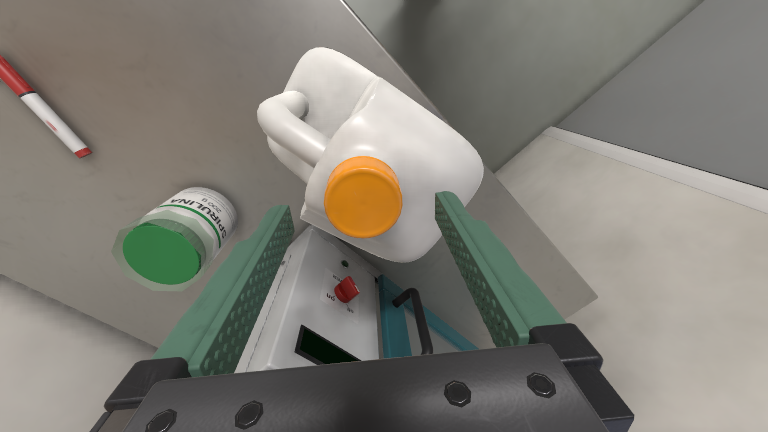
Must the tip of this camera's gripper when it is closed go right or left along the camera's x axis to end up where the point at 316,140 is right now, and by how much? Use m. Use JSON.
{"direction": "left", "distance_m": 0.034}

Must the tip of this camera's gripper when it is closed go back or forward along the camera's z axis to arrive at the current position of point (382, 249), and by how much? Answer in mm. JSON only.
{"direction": "forward", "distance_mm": 81}

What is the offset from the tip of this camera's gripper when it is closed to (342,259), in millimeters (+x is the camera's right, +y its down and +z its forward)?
(-55, 72, 303)

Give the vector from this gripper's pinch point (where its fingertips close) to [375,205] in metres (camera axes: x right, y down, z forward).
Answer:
(0.006, -0.004, 0.006)

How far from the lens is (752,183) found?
25.51 inches

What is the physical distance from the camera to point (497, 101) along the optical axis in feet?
4.112

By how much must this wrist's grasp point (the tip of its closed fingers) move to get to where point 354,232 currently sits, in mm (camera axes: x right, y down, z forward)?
(-7, 13, 13)

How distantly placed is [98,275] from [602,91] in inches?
66.54

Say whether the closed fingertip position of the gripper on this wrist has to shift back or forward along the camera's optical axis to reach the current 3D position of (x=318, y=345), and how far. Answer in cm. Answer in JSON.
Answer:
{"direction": "forward", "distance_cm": 13.6}

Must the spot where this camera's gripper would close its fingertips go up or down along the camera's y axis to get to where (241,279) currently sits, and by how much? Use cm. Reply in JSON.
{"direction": "down", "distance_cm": 2.5}

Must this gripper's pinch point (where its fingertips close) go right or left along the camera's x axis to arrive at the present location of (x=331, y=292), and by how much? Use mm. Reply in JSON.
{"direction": "left", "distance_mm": 57}

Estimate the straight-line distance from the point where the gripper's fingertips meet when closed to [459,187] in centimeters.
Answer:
9.4

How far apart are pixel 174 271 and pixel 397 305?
308mm

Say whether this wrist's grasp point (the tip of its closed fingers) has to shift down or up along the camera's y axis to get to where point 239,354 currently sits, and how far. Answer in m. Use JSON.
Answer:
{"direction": "down", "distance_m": 0.046}

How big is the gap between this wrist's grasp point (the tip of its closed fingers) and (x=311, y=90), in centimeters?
17.1

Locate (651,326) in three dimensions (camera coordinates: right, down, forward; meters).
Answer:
(0.546, 0.226, 0.604)

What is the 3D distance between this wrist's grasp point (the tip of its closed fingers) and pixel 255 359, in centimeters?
20.8

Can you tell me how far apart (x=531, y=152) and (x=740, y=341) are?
3.037 ft

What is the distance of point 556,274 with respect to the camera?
22.74 inches

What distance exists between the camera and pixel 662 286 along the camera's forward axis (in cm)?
63.4
